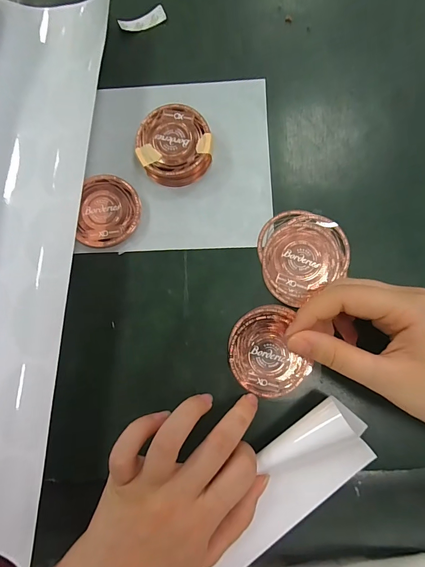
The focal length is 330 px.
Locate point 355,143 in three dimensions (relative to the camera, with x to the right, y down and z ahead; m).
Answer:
(0.123, -0.120, 0.287)

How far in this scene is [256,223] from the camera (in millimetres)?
277

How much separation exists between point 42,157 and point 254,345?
23.4 centimetres

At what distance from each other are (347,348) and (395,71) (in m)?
0.261

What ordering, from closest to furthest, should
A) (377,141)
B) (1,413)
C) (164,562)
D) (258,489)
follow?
(164,562)
(258,489)
(1,413)
(377,141)

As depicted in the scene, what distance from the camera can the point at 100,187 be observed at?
0.899 ft

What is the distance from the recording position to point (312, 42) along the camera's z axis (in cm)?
30.6

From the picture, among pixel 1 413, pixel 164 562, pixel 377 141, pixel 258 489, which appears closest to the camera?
pixel 164 562

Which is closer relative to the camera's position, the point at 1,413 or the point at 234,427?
the point at 234,427

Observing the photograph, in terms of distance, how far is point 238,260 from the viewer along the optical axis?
27.2cm

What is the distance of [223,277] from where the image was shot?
26.9 centimetres

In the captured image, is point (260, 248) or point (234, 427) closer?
point (234, 427)

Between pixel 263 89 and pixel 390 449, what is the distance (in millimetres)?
309

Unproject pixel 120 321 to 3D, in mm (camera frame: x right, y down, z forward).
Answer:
(-73, 30, 264)

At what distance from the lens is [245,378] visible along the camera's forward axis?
0.829ft

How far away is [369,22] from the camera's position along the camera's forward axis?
30.6 centimetres

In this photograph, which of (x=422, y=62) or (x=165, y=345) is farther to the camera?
(x=422, y=62)

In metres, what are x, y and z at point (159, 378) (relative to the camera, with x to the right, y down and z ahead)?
(-0.040, 0.072, 0.254)

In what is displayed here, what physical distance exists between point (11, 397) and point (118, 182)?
0.184 meters

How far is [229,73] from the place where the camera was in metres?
0.309

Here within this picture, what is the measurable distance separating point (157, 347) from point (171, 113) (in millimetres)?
188

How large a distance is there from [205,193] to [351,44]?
19.5 centimetres

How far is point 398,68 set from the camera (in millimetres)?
298
